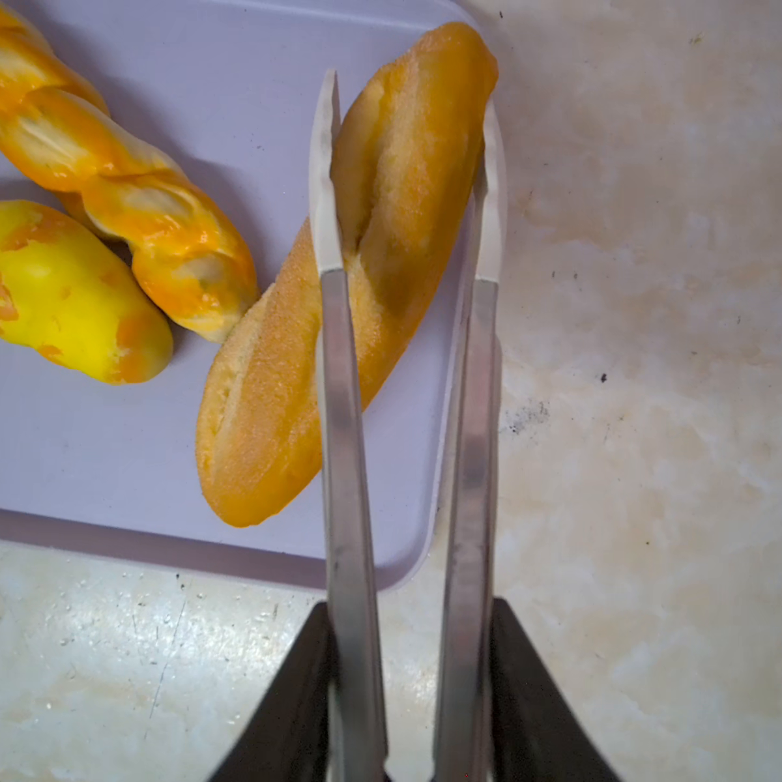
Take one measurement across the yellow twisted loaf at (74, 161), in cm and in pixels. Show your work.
True span ≈ 4.2 cm
Opposite edges: (48, 189), (114, 122)
Apparent span = √((114 - 48)² + (189 - 122)²) = 94 px
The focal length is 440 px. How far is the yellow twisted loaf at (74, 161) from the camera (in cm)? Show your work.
Depth = focal length × true span / apparent span = 440 × 4.2 / 94 = 19.7 cm
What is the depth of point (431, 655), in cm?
21.7
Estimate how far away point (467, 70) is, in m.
0.15
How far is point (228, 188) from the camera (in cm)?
21.8
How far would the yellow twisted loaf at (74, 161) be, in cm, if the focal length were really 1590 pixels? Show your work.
Depth = focal length × true span / apparent span = 1590 × 4.2 / 94 = 71.0 cm
